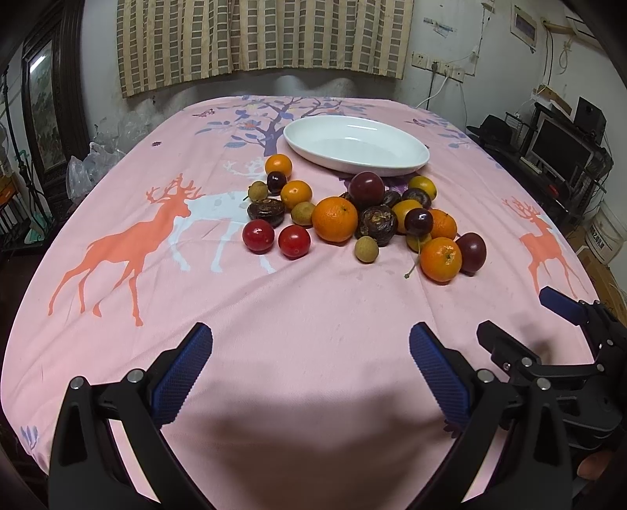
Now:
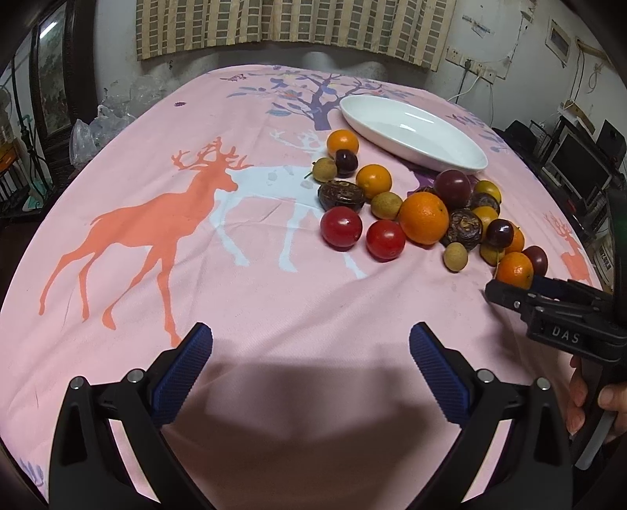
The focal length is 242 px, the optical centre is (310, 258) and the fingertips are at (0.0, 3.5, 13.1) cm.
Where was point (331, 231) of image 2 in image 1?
[248, 239]
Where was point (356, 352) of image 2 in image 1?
[251, 331]
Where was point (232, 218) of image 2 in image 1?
[183, 237]
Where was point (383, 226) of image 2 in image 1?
[290, 230]
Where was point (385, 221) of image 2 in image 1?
[295, 226]
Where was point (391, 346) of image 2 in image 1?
[283, 326]
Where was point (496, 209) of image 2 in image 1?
[422, 201]
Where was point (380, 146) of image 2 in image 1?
[314, 162]
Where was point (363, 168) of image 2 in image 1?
[286, 185]
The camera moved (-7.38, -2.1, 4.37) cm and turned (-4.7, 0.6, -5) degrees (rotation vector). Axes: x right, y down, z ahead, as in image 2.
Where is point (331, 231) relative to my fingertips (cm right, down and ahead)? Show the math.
Same point in image 1: (248, 239)
Lens distortion: small
Without the rotation = (248, 239) rotated by (4.7, -0.6, 5) degrees = (247, 213)
Parallax in x = 247 - 331 = -84 px
Pixels from centre = 247 - 310 = -63 px
Depth = (focal length × move right - pixels from centre × move ahead) / parallax = (242 × (-7.38) - (-63) × 4.37) / (-84) = (-1785.96 - (-275.31)) / (-84) = -1510.65 / (-84) = 18.0 cm
Right of the camera = (x - centre x) × depth / focal length = (331 - 310) × 18.0 / 242 = 1.6 cm
Down from the camera = (y - centre y) × depth / focal length = (231 - 258) × 18.0 / 242 = -2.0 cm
From the fingertips = (right, down, depth) - fingertips = (1.6, -2.0, 18.0) - (0.0, 3.5, 13.1) = (1.6, -5.5, 4.9) cm
Is that point where the fingertips would close? no
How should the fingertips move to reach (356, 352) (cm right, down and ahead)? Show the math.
Same point in image 1: (251, 331)
Lens distortion: small
Without the rotation = (251, 331) rotated by (4.7, -0.6, 5) degrees = (244, 305)
Parallax in x = 244 - 356 = -112 px
Pixels from centre = 244 - 310 = -66 px
Depth = (focal length × move right - pixels from centre × move ahead) / parallax = (242 × (-7.38) - (-66) × 4.37) / (-112) = (-1785.96 - (-288.42)) / (-112) = -1497.54 / (-112) = 13.4 cm
Right of the camera ≈ 2.7 cm
Down from the camera ≈ 5.6 cm
From the fingertips = (right, down, depth) - fingertips = (2.7, 5.6, 13.4) - (0.0, 3.5, 13.1) = (2.7, 2.1, 0.3) cm
Is that point where the fingertips would close? no
